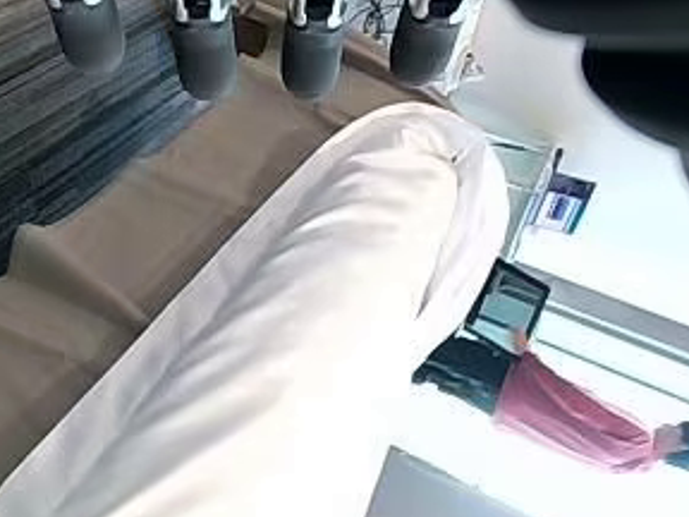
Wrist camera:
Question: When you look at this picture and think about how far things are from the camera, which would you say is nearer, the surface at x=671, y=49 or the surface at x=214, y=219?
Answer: The surface at x=671, y=49.

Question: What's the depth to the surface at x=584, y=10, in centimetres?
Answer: 7.9 cm.

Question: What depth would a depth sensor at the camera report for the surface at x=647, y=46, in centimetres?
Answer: 8.2 cm.

